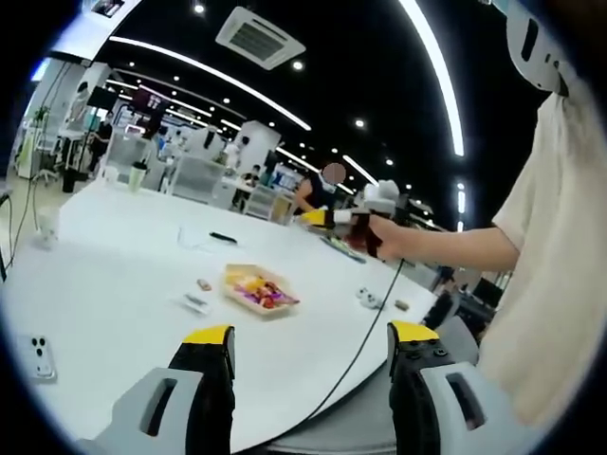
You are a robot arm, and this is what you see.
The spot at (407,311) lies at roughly 862 millimeters from the camera.
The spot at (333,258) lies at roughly 1269 millimeters from the camera.
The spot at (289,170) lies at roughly 4942 millimeters from the camera.
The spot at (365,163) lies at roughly 4874 millimeters from the camera.
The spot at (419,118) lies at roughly 2401 millimeters from the camera.
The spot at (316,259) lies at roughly 1086 millimeters from the camera.
